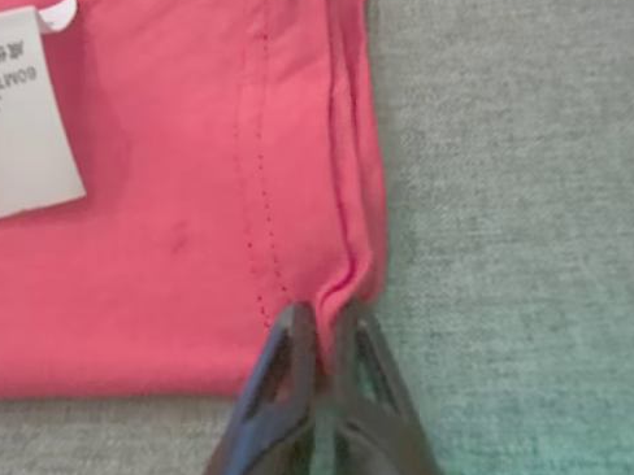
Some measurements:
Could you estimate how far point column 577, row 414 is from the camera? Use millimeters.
~90 millimeters

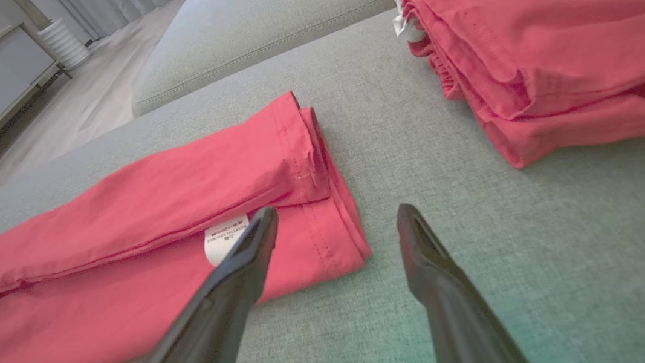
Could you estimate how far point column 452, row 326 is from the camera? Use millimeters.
~64 millimeters

